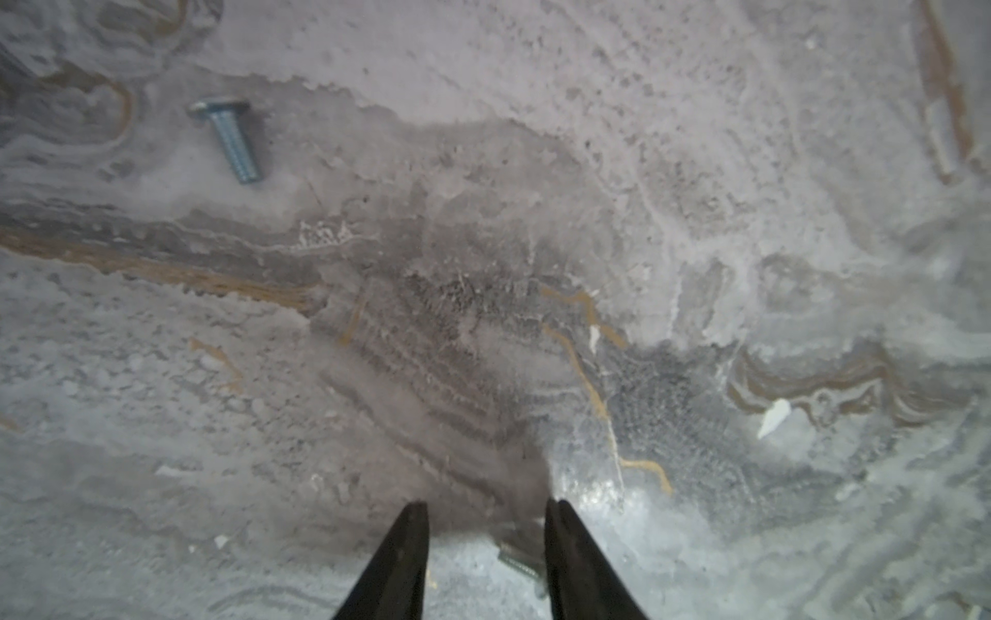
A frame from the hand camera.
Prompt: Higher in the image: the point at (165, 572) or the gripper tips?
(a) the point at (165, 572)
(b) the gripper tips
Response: b

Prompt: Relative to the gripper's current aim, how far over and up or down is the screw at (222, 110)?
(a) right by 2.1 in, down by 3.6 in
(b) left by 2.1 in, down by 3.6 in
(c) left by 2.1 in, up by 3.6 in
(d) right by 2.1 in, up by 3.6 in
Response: c

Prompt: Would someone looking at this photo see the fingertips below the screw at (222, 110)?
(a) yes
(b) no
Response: a

